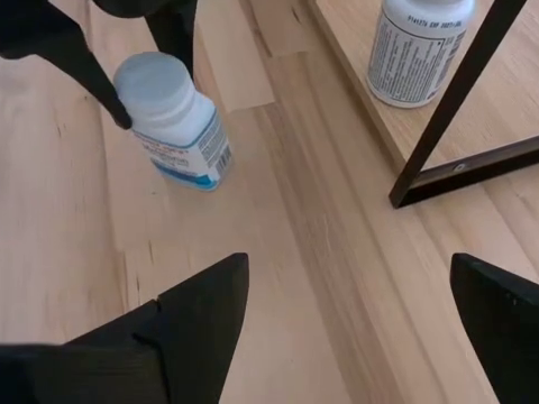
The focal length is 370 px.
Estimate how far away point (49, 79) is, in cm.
29.7
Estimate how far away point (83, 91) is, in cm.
29.3
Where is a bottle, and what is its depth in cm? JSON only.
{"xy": [423, 24], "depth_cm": 19.0}
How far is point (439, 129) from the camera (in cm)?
17.9
